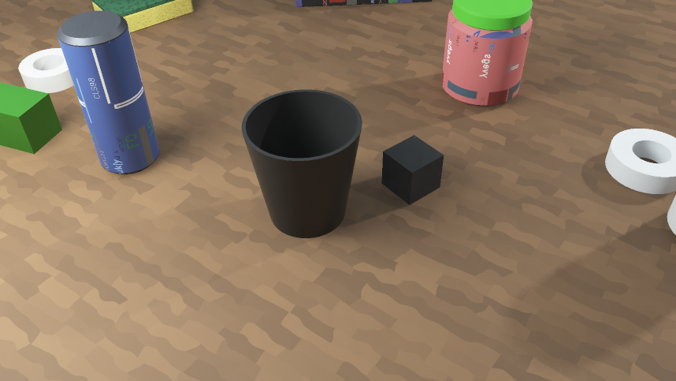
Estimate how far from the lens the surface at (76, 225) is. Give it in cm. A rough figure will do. 53
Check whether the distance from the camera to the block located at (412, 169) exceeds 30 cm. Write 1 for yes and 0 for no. 1
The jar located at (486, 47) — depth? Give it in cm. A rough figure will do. 59
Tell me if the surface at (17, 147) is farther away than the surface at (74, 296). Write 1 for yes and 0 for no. 1
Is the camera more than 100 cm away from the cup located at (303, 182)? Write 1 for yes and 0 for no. 0
